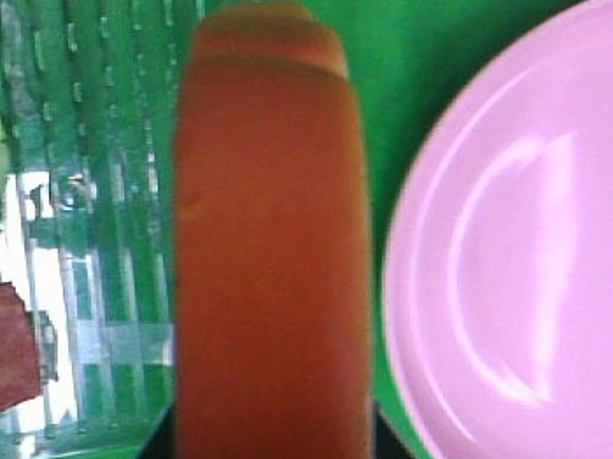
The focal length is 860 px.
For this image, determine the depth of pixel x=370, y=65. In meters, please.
0.307 meters
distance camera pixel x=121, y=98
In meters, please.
0.293 meters
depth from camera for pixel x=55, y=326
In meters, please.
0.297 meters
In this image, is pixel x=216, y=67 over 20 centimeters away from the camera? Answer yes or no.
no
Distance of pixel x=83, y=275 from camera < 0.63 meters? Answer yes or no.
yes
